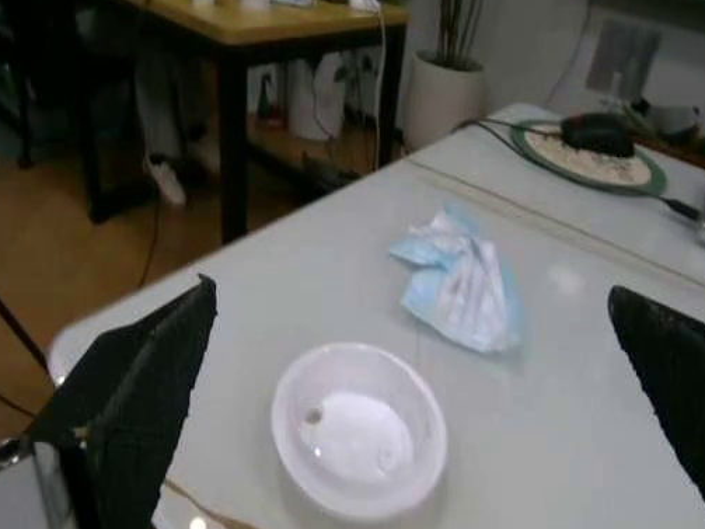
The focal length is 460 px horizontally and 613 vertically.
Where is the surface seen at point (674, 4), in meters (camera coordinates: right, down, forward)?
(1.407, -0.847, 1.956)

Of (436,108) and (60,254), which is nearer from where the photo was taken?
(60,254)

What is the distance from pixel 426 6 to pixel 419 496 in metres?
2.802

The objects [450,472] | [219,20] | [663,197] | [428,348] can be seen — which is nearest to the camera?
[450,472]

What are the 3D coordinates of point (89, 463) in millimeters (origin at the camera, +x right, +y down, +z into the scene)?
(-40, 23, 69)

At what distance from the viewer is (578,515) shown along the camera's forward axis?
23.6cm

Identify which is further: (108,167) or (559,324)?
(108,167)

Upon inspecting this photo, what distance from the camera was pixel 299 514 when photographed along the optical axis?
22.1cm

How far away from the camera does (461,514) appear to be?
0.230m

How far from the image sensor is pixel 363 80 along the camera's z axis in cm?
297.0

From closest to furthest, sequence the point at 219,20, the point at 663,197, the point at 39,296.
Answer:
1. the point at 663,197
2. the point at 219,20
3. the point at 39,296

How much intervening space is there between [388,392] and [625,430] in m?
0.155

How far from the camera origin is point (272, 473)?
23.5 centimetres

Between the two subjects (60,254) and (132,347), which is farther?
(60,254)

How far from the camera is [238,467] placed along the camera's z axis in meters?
0.236

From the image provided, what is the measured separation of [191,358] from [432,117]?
2.318m

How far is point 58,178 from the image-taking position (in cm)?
210.0

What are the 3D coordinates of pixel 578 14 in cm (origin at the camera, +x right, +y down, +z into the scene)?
(110.0, -90.9, 220.2)

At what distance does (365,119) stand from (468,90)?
95.0 centimetres

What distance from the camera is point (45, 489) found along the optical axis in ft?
0.206

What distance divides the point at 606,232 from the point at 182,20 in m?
1.064

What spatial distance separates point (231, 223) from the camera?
1.280 meters

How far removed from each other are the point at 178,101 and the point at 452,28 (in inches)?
55.30
